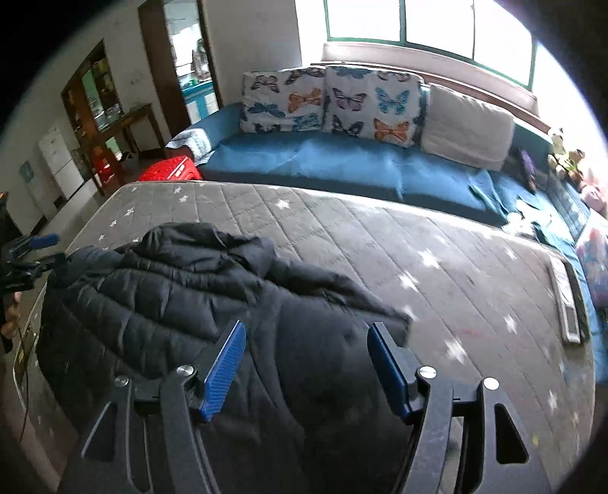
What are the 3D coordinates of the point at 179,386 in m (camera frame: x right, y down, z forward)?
(-0.042, 0.042, 0.060)

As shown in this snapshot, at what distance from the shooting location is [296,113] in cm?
142.1

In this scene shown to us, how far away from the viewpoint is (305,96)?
134.1 centimetres

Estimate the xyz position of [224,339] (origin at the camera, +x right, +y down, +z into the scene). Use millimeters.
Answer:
(-36, 35, 93)

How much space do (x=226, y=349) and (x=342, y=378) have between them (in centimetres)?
7.7

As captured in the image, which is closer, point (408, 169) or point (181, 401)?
point (181, 401)

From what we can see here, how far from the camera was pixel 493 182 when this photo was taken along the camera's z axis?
0.997 metres

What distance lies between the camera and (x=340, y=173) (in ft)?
3.515

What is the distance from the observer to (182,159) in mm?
993

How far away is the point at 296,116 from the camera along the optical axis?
1.438 metres

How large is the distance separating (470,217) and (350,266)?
1.036 metres

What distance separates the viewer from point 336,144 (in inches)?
50.67

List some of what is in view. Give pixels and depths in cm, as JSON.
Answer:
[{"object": "beige cushion", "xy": [467, 129], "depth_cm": 104.3}, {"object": "blue sofa", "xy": [341, 160], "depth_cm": 115.7}, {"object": "red plastic stool", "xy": [171, 169], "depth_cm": 92.6}]

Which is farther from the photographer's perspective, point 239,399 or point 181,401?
point 239,399

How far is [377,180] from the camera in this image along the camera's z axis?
103.1 centimetres

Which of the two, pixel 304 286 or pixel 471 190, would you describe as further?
pixel 471 190

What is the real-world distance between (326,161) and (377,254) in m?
1.034

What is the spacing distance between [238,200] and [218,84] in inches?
80.41
